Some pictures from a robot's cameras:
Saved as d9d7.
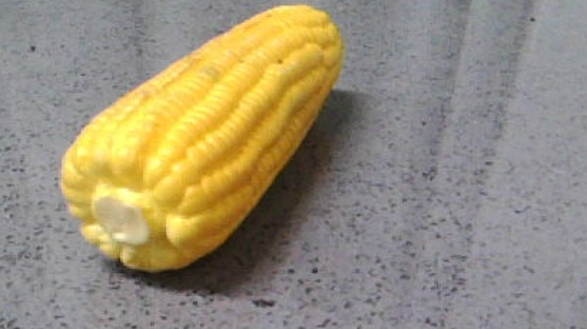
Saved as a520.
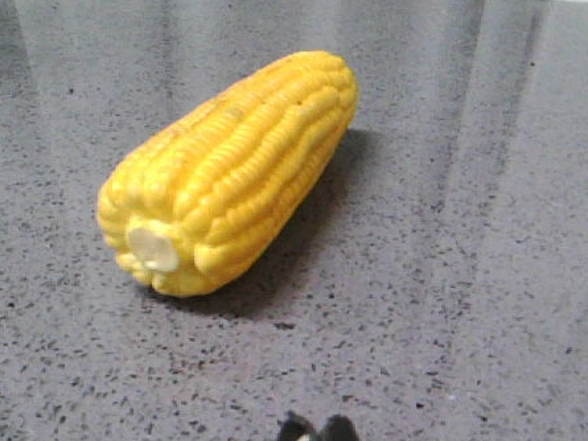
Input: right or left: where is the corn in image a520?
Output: left
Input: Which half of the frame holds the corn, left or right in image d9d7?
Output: left
